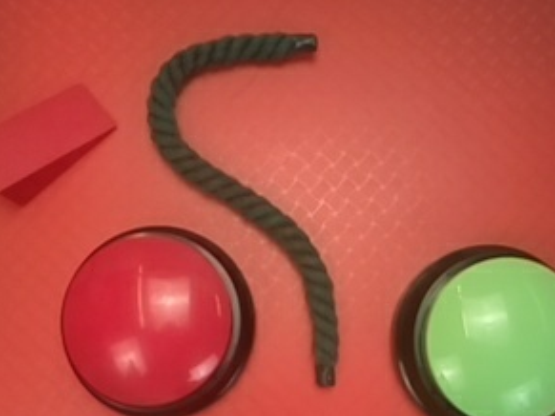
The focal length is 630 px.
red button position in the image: (151, 323)
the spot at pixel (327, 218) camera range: 11.9 in
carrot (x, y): Carrot not visible
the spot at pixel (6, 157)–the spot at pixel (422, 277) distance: 7.8 in
